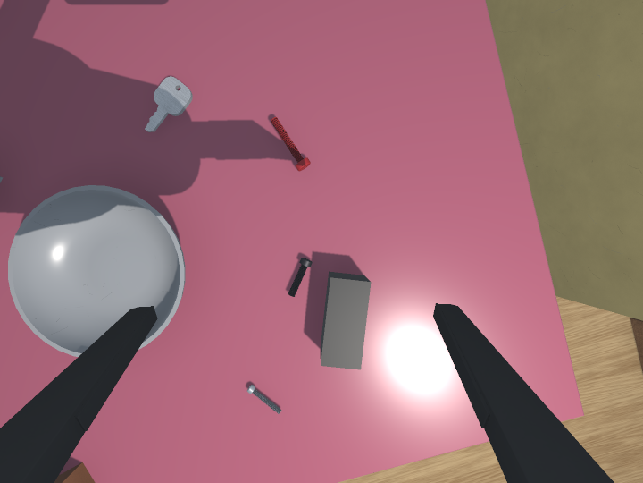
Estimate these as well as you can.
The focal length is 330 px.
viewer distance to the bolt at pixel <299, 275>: 24.7 centimetres
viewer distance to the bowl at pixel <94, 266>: 24.7 centimetres
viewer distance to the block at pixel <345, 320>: 22.4 centimetres
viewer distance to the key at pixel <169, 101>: 24.4 centimetres
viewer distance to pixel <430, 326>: 25.7 centimetres
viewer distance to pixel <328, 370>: 25.7 centimetres
